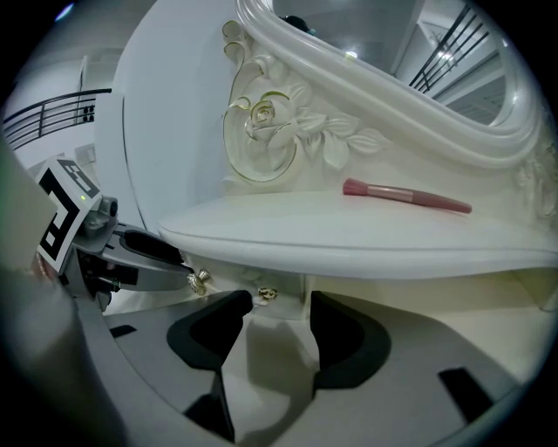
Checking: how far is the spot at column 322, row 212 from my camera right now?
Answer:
around 3.3 inches
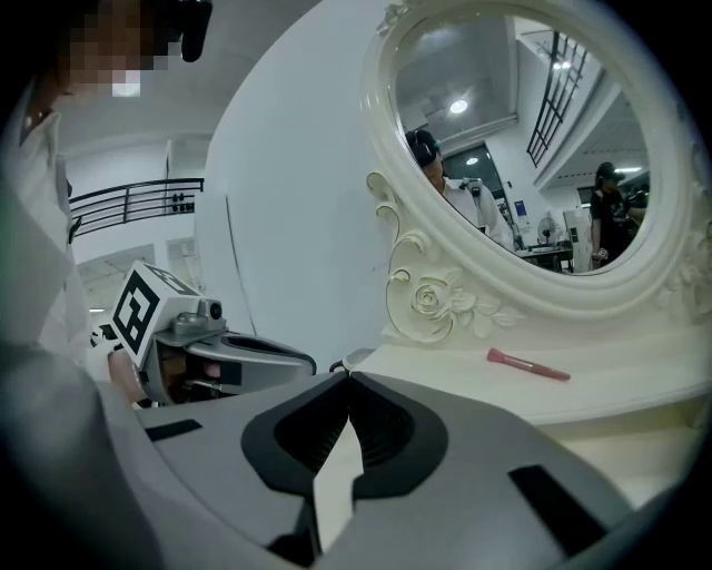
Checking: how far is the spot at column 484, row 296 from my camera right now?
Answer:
around 8.0 inches
